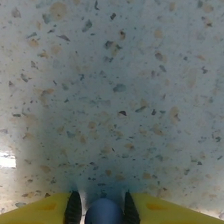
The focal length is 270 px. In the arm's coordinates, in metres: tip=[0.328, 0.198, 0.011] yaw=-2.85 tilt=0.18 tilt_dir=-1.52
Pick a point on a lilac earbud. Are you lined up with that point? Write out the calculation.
Lilac earbud: at (104, 222)
Going straight down, the gripper lands at: (100, 206)
Gap right in the picture ≈ 0.001 m
Gap up in the picture ≈ 0.002 m
Picture right, in the arm's axes = (cos(yaw), sin(yaw)) = (cos(-2.85), sin(-2.85)) = (-0.958, -0.287)
Picture up, in the arm's axes = (-sin(yaw), cos(yaw)) = (0.287, -0.958)
Move = gap right × picture right + gap up × picture up = 0.001 × (-0.958, -0.287) + 0.002 × (0.287, -0.958) = (0.000, -0.002) m
Target = tip + move = (0.328, 0.198) + (0.000, -0.002) = (0.328, 0.196) m
Length of the move = √(0.000² + (-0.002)²) = 0.002 m
Lined up (within 0.02 m)? 0.002 < 0.02, so yes
